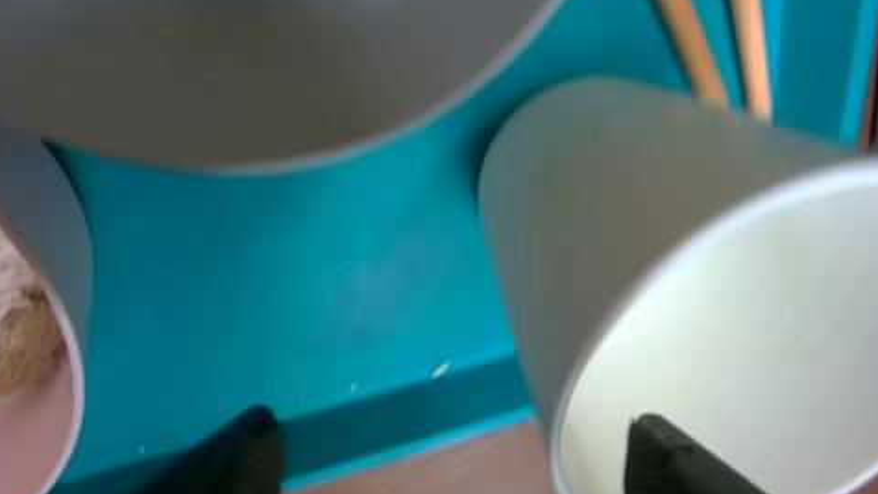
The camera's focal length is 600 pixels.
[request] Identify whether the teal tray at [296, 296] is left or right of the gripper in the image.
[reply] Left
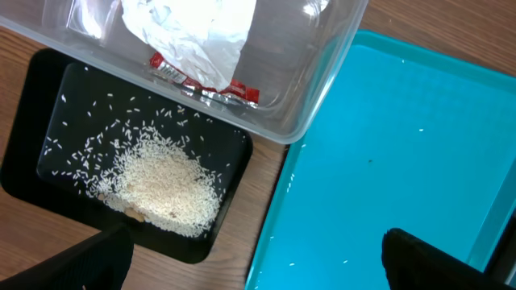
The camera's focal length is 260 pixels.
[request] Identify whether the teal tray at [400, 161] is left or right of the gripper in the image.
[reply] Right
